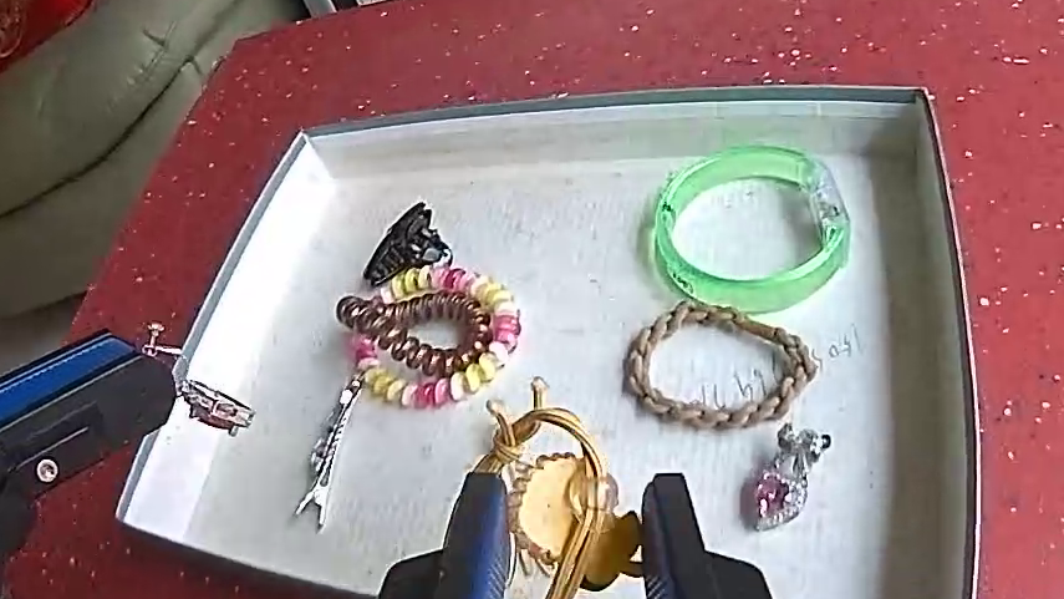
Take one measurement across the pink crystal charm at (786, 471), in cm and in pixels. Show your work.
Actual size ≈ 3.4 cm
Endpoints: (762, 530), (804, 428)
Size in the image = √((804 - 762)² + (530 - 428)²) = 110 px
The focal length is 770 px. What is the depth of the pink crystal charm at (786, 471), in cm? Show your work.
Distance = focal length × actual size / size in the image = 770 × 3.4 / 110 = 23.8 cm
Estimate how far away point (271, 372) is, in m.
0.318
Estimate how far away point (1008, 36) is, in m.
0.323
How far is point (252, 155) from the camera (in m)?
0.432
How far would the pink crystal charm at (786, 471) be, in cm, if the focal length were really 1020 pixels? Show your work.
Distance = focal length × actual size / size in the image = 1020 × 3.4 / 110 = 31.5 cm
